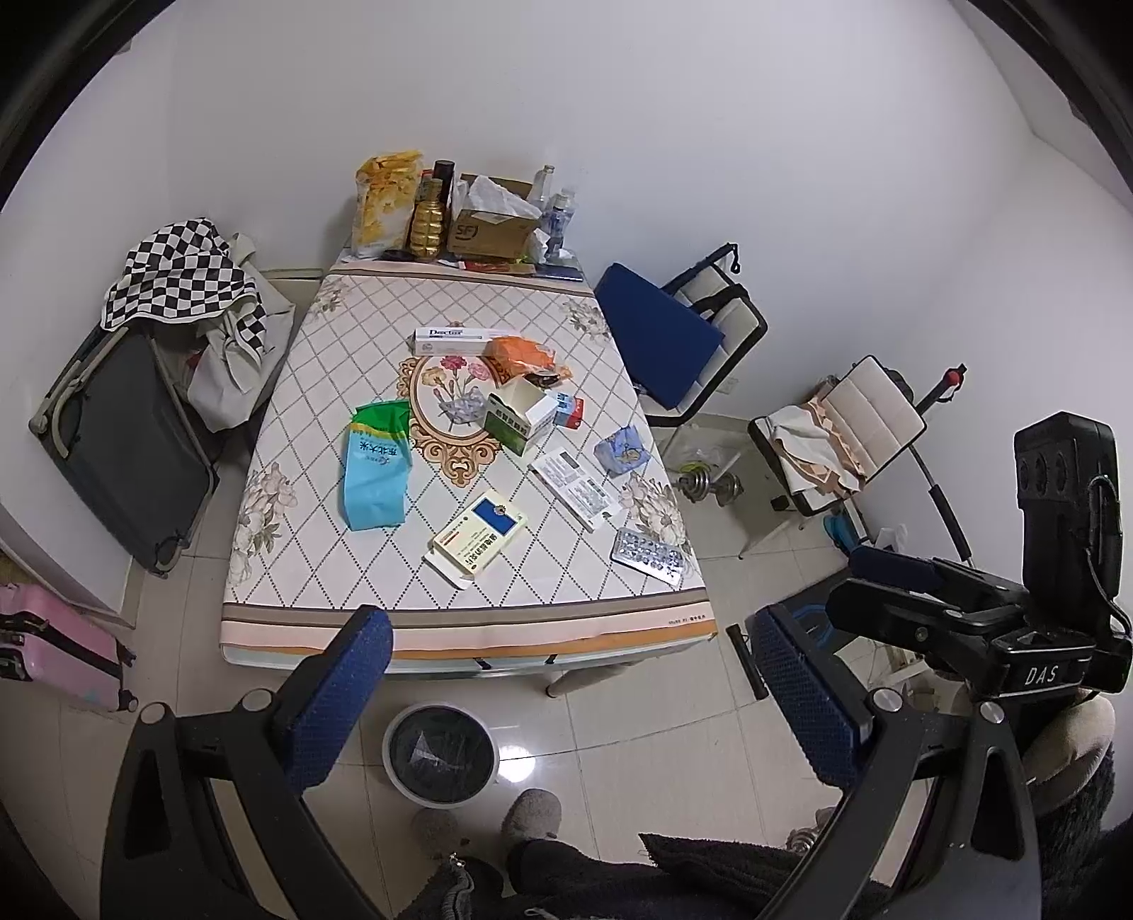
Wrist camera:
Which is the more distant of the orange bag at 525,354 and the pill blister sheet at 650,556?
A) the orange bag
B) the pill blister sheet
A)
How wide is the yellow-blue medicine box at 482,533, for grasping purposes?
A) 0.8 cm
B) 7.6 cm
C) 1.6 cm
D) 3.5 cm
B)
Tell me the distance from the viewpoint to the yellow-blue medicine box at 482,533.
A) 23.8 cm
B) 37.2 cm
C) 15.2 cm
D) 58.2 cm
D)
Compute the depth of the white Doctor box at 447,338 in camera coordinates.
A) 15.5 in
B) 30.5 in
B)
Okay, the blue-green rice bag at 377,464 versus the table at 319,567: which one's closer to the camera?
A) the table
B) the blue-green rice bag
A)
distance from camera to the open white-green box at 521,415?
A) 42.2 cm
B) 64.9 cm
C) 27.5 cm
B)
